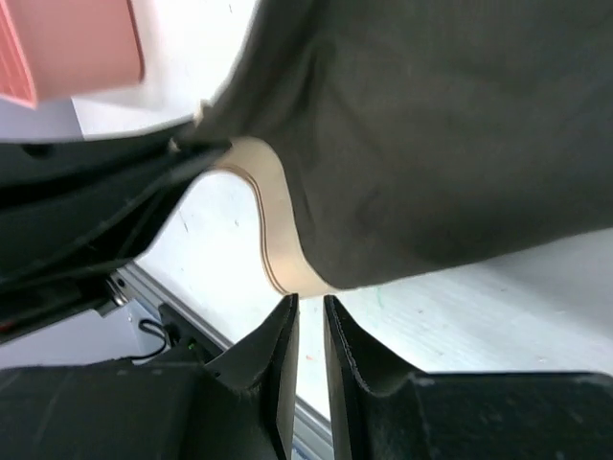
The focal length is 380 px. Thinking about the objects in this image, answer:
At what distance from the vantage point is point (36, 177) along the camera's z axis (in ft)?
0.447

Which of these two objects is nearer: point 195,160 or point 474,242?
point 474,242

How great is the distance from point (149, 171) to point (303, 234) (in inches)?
3.53

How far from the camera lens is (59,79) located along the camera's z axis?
0.267 metres

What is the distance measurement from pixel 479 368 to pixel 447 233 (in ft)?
0.237

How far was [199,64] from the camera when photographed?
0.255 metres

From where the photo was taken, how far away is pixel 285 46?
0.522 ft

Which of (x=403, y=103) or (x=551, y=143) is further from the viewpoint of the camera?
(x=403, y=103)

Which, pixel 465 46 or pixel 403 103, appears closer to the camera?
pixel 465 46

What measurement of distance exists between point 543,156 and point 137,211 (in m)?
0.168

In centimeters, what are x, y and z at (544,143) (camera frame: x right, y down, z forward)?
(7.6, -3.1, 12.3)

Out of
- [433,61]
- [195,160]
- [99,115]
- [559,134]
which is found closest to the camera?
[559,134]

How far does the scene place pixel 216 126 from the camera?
17.8 centimetres

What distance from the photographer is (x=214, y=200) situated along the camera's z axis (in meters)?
0.310

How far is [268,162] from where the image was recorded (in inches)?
8.46

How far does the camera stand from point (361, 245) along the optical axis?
198 mm

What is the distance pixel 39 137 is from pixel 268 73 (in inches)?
18.99

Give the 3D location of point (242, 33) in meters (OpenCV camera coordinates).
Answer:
(-0.041, -0.116, 0.214)

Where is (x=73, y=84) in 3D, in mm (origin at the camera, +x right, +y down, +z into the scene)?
(-179, -112, 276)

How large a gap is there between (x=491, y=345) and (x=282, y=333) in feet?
0.376

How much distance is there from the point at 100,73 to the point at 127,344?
552 millimetres

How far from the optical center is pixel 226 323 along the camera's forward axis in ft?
1.271

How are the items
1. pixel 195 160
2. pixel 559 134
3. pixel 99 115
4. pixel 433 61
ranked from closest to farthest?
pixel 559 134, pixel 433 61, pixel 195 160, pixel 99 115
